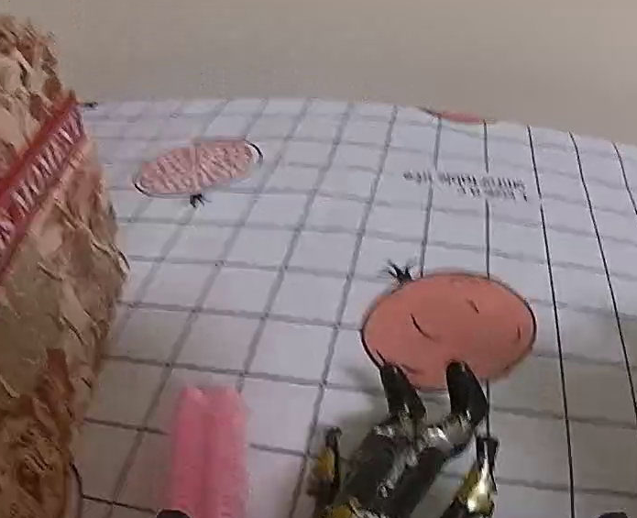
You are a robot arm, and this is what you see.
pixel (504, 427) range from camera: 0.18 metres
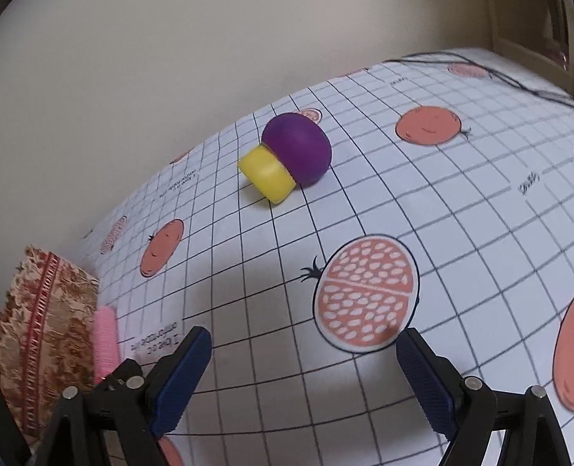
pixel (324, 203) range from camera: 0.19 metres
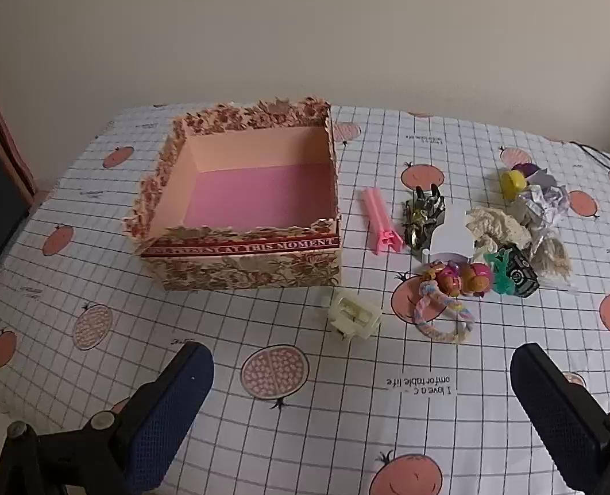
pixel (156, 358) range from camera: 0.37 metres
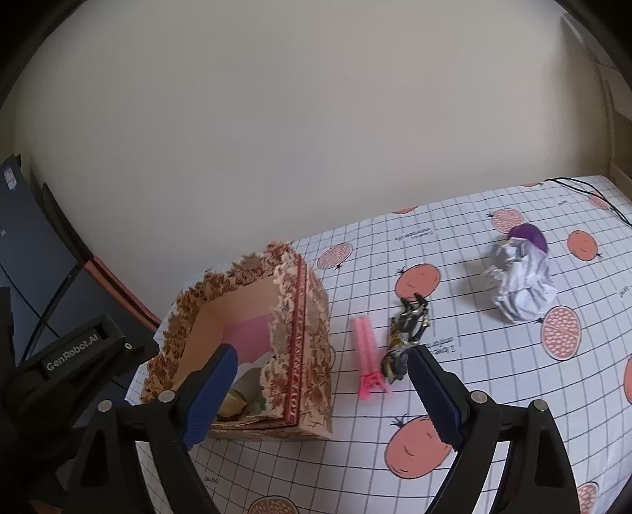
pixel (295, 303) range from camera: 0.27 metres
